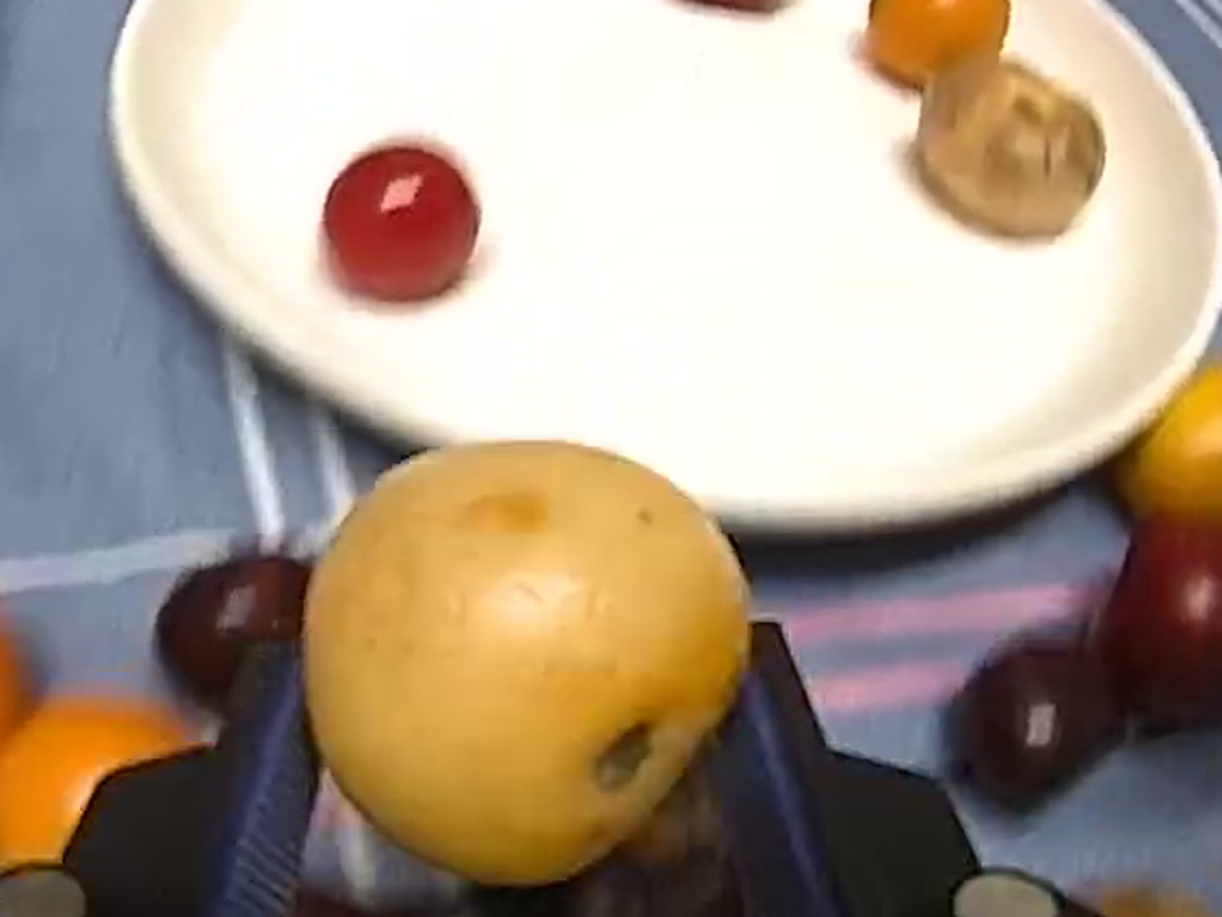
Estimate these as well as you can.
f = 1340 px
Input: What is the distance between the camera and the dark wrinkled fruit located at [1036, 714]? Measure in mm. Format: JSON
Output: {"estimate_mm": 198}
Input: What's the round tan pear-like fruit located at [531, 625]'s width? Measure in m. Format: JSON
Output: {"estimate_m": 0.035}
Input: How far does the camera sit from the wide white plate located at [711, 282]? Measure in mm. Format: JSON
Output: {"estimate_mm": 285}
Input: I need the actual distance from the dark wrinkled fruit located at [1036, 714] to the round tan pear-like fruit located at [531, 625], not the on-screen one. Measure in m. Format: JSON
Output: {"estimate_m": 0.135}
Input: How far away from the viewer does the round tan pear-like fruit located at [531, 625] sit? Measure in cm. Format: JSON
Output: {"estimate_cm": 10.0}
